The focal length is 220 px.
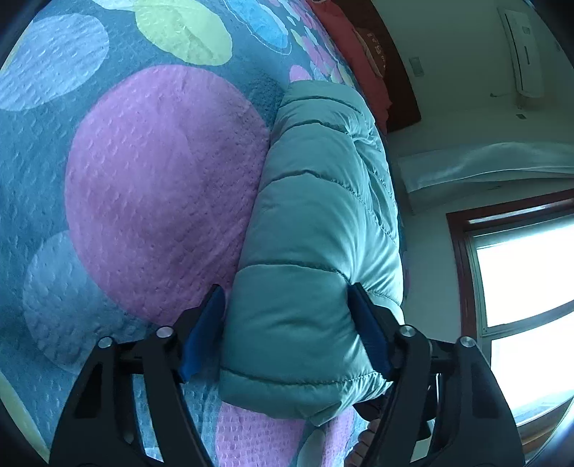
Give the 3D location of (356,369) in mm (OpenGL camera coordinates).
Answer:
(35, -69, -92)

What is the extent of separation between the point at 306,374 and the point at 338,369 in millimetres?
16

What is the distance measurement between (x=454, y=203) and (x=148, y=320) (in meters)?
1.30

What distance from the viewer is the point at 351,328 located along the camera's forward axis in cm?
10.1

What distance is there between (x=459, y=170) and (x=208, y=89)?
104.5 centimetres

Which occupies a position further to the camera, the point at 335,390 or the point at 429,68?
the point at 429,68

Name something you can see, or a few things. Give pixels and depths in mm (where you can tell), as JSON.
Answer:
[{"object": "spotted bedspread", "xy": [143, 179], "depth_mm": 82}, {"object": "folded teal puffer jacket", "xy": [316, 251], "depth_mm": 110}, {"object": "air conditioner", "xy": [520, 50]}, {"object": "red pillow", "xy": [358, 54], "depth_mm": 886}, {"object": "window", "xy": [520, 280]}]

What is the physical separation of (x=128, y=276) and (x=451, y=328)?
3.293 feet

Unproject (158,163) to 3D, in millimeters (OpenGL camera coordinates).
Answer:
(-62, 33, -89)

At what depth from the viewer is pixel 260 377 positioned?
0.09 meters

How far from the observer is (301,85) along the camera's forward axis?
7.50 inches

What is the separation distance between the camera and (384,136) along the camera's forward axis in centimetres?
126.4

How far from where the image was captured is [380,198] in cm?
16.7

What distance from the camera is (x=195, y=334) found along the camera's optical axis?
0.243 feet

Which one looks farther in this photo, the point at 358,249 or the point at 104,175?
the point at 358,249

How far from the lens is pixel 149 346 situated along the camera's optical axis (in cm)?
6.1

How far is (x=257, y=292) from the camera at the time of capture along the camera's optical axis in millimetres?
104

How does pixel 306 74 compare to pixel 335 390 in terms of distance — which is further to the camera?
pixel 306 74
